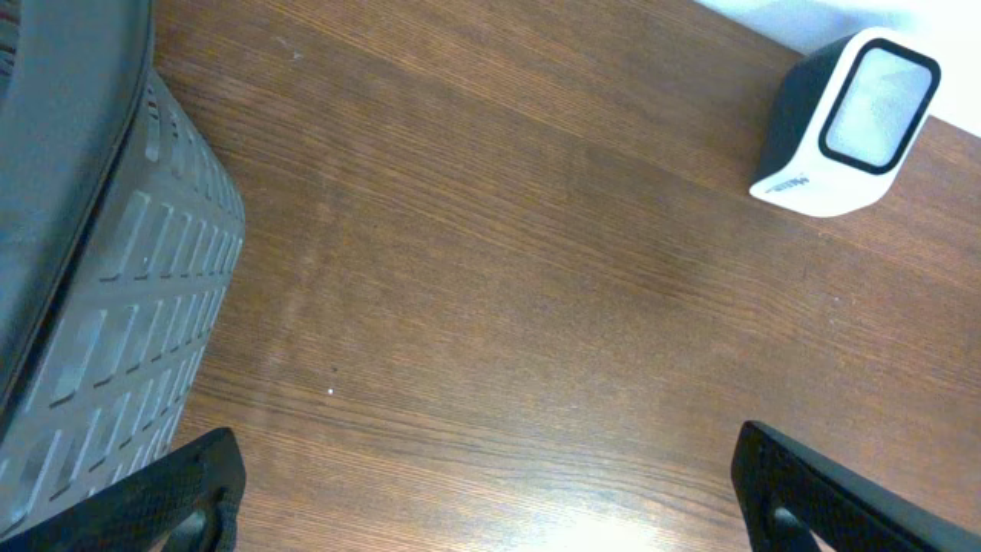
How big is the gap between the gripper tips and the grey basket at (97, 408)?
A: 7.5 cm
B: 14.9 cm
B: 14.9 cm
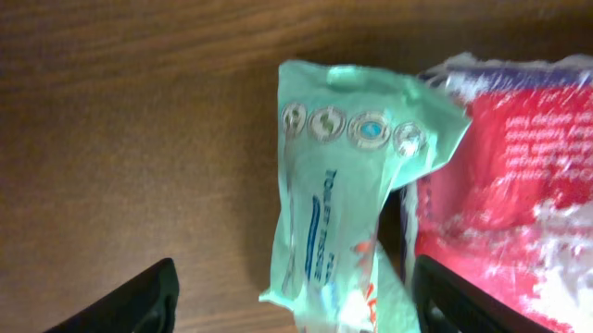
How big is the gap between the gripper tips and the green packet?
A: 11.8 cm
B: 5.4 cm
B: 5.4 cm
